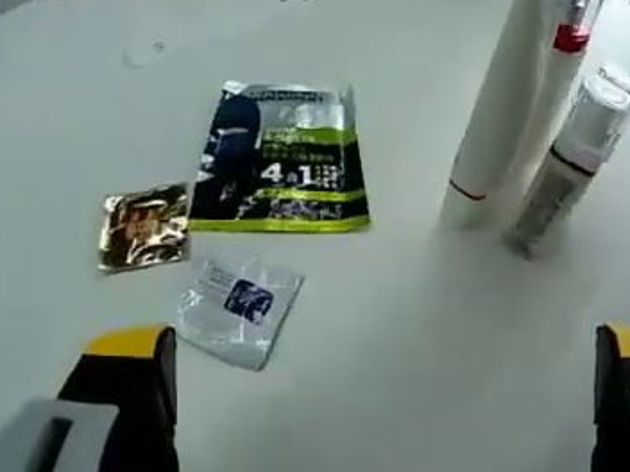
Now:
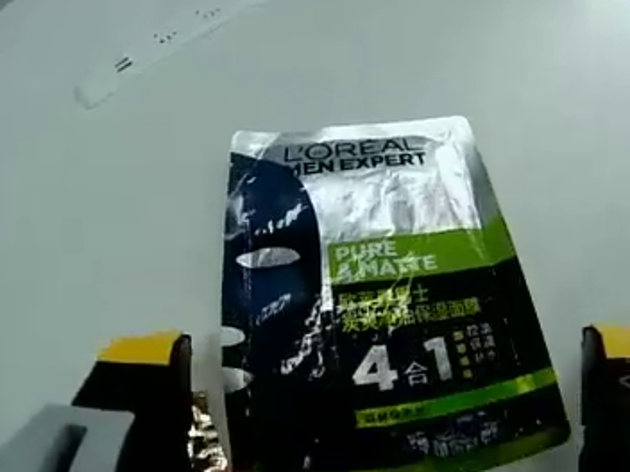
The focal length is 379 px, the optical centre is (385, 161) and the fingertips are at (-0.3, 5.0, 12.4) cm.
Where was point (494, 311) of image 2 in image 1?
[339, 162]
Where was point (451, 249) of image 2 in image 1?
[324, 135]
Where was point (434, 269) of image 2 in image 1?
[313, 141]
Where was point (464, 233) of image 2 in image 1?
[333, 130]
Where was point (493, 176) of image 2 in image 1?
[358, 110]
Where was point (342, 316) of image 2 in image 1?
[263, 152]
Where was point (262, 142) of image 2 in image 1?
[239, 87]
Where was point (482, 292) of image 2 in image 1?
[335, 154]
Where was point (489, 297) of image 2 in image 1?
[338, 156]
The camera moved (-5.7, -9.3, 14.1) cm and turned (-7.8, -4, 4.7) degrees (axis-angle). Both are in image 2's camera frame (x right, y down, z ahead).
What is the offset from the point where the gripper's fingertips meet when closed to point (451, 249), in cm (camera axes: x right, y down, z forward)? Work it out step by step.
In image 1: (324, 135)
Lens distortion: small
With the camera's turn undone = (324, 135) rotated by (7.8, 4, -4.7) degrees = (346, 87)
Parallax in y = 87 - 249 = -162 px
Pixels from centre = 87 - 161 = -74 px
Depth = (focal length * move down - pixels from centre * move ahead) / parallax = (379 * (-9.3) - (-74) * 14.1) / (-162) = (-3524.7 - (-1043.4)) / (-162) = -2481.3 / (-162) = 15.3 cm
Right of the camera = (x - centre x) * depth / focal length = (451 - 385) * 15.3 / 379 = 2.7 cm
Down from the camera = (y - centre y) * depth / focal length = (249 - 161) * 15.3 / 379 = 3.6 cm
Offset = (right, down, depth) - fingertips = (2.7, 3.6, 15.3) - (-0.3, 5.0, 12.4) = (3.0, -1.4, 2.9) cm
Would the fingertips close on that exact spot? no
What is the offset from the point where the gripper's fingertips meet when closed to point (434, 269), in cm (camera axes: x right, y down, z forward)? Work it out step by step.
In image 1: (313, 141)
Lens distortion: small
With the camera's turn undone = (313, 141) rotated by (7.8, 4, -4.7) degrees = (336, 94)
Parallax in y = 94 - 269 = -175 px
Pixels from centre = 94 - 161 = -67 px
Depth = (focal length * move down - pixels from centre * move ahead) / parallax = (379 * (-9.3) - (-67) * 14.1) / (-175) = (-3524.7 - (-944.7)) / (-175) = -2580 / (-175) = 14.7 cm
Right of the camera = (x - centre x) * depth / focal length = (434 - 385) * 14.7 / 379 = 1.9 cm
Down from the camera = (y - centre y) * depth / focal length = (269 - 161) * 14.7 / 379 = 4.2 cm
Offset = (right, down, depth) - fingertips = (1.9, 4.2, 14.7) - (-0.3, 5.0, 12.4) = (2.2, -0.8, 2.3) cm
Would the fingertips close on that exact spot? no
